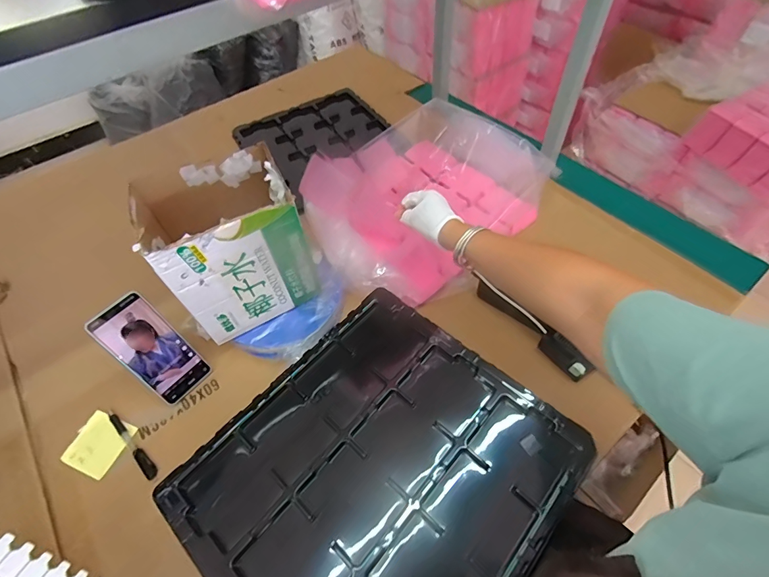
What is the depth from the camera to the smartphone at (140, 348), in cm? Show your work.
Opposite edges: (105, 308), (189, 392)
True size parallel to the image plane ~ 17.0 cm
Size in pixels = sqrt((189 - 105)**2 + (392 - 308)**2) = 119 px
Focal length ~ 400 px
Distance from the camera = focal length * true size / size in pixels = 400 * 17.0 / 119 = 57.1 cm
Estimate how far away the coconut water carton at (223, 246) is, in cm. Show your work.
Opposite edges: (188, 164), (248, 331)
True size parallel to the image plane ~ 25.6 cm
Size in pixels = sqrt((248 - 188)**2 + (331 - 164)**2) = 177 px
Distance from the camera = focal length * true size / size in pixels = 400 * 25.6 / 177 = 57.9 cm
